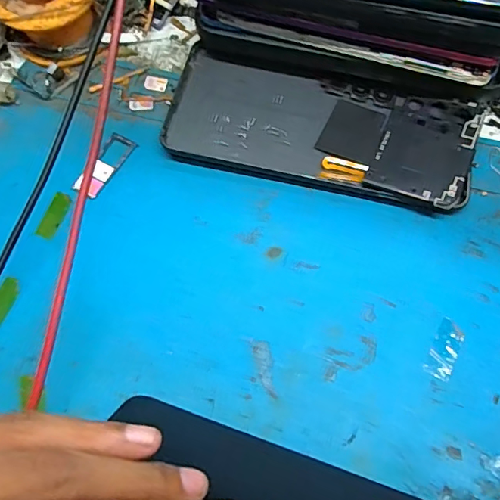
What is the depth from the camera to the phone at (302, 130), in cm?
25.0
